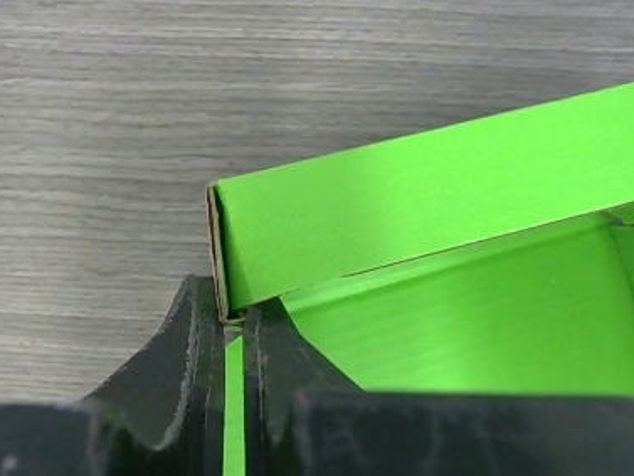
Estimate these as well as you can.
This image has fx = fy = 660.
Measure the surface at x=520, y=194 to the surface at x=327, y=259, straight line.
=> 3.9 centimeters
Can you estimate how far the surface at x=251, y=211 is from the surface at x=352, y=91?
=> 10.9 centimeters
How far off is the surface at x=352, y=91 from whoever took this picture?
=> 22.0 centimeters
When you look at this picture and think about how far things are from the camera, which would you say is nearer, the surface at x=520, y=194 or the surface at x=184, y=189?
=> the surface at x=520, y=194
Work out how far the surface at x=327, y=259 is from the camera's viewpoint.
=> 12.2 centimeters
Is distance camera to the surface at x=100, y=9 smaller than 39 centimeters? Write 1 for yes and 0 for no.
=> 1
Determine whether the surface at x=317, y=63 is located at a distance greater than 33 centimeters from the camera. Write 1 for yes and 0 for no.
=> 0
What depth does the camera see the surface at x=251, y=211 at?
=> 12.3 centimeters
